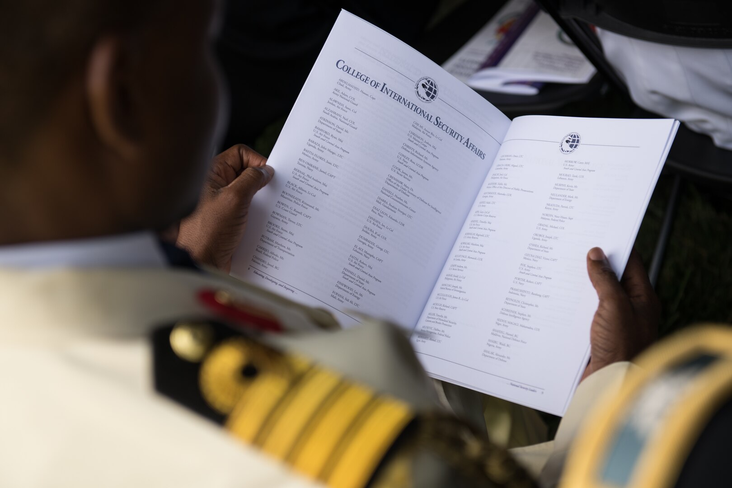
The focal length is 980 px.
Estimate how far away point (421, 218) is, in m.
0.973
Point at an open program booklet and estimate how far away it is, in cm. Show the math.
Location: (448, 217)
Edge pixels: (276, 147), (620, 271)
Apparent size = √((620 − 276)² + (271 − 147)²) = 366 px
Physical size ≈ 36.0 cm
Distance = focal length × physical size ÷ apparent size = 980 × 36.0 ÷ 366 = 96.4 cm
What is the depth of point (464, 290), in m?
0.946
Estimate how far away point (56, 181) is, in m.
0.585
